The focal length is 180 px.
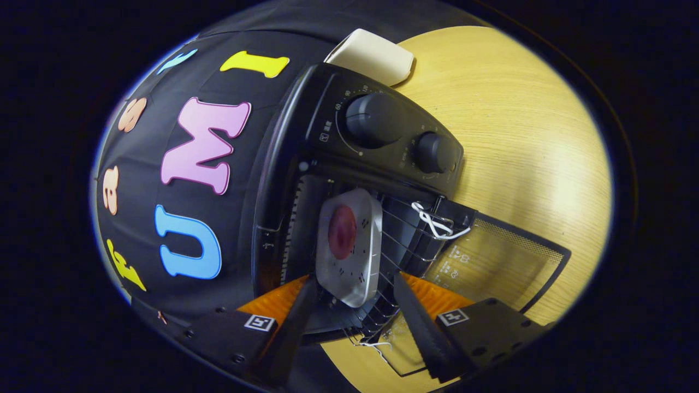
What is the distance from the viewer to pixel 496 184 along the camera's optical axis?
0.483 ft

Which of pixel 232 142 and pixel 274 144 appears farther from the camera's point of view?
pixel 232 142

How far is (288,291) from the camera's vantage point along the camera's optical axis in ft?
0.36

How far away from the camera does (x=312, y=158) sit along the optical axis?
93 mm

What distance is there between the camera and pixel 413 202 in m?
0.16

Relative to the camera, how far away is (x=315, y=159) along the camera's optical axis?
9.5cm

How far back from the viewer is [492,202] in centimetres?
15.0

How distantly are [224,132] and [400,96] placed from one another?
0.62 meters

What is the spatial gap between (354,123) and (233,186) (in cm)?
58.9

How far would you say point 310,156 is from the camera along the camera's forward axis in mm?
93

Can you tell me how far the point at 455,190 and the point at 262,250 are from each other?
0.689ft

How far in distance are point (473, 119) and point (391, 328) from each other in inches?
14.74

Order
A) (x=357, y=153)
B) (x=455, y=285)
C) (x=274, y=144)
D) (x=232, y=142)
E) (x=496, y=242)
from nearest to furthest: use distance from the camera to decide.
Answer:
1. (x=274, y=144)
2. (x=357, y=153)
3. (x=496, y=242)
4. (x=455, y=285)
5. (x=232, y=142)

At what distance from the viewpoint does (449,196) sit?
17.9 cm

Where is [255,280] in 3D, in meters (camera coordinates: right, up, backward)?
(-0.072, -0.064, -0.104)

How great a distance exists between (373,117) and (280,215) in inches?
3.23

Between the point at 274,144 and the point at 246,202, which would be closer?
the point at 274,144

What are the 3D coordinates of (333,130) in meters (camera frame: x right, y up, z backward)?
(-0.012, 0.047, -0.092)

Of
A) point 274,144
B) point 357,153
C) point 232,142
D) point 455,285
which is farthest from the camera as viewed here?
point 232,142

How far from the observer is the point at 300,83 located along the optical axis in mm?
74

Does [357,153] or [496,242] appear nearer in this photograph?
[357,153]

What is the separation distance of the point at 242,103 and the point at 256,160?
26.5 centimetres

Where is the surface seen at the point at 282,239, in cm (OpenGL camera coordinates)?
(-4.5, -2.6, -10.3)
